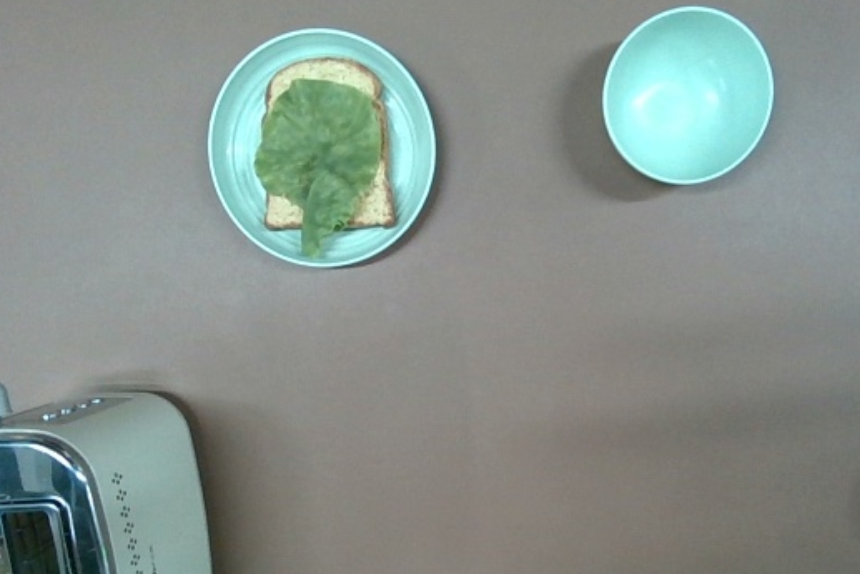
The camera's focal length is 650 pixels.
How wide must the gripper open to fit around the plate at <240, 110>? around 19.9 centimetres
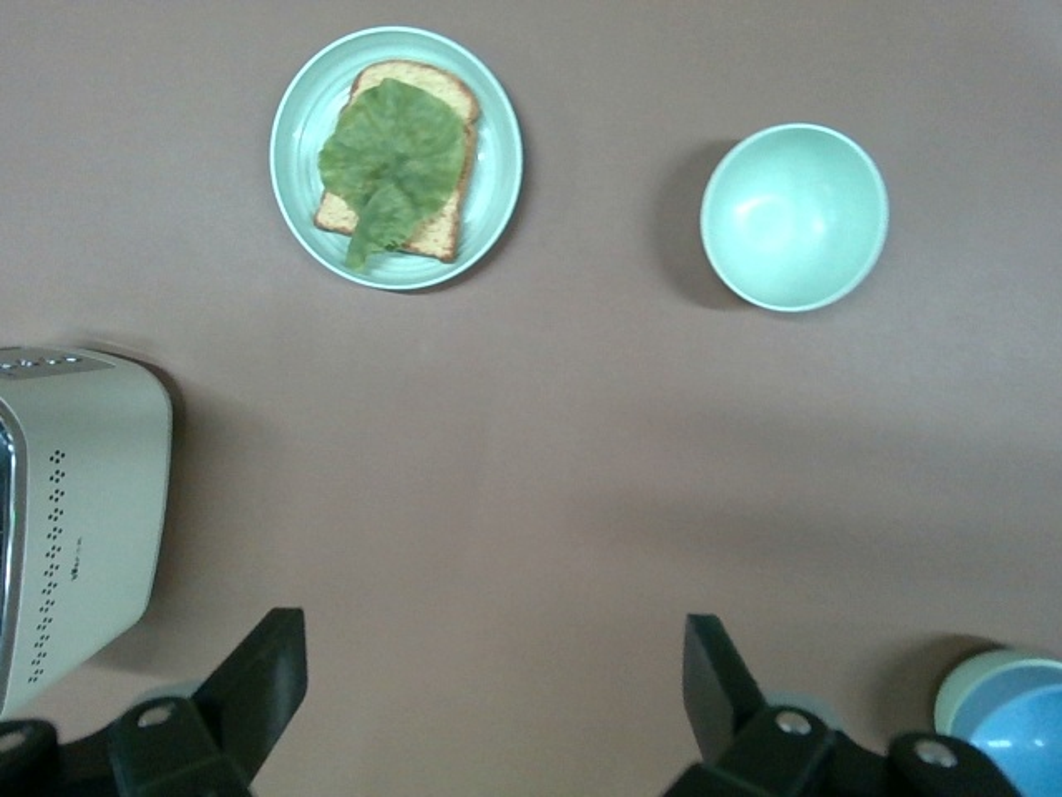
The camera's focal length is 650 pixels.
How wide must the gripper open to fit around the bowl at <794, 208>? around 13.5 centimetres
